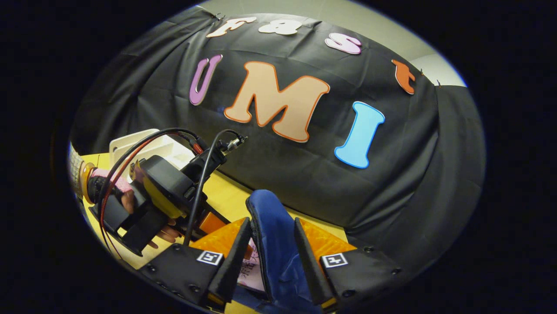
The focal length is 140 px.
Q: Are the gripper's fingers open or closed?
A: Open
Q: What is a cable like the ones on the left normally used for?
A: Carrying power or signals
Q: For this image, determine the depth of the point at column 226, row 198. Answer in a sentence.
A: The camera is 52.8 cm from the point at column 226, row 198.
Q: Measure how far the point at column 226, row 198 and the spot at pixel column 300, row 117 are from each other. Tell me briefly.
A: I'd say 47.4 cm.
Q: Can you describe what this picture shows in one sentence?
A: A fisheye view past a gripper's fingers shows a dark blue object between them, a yellow surface with cables and equipment, and a black cloth backdrop with colorful letters.
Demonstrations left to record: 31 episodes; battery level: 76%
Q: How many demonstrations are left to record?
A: 31 episodes
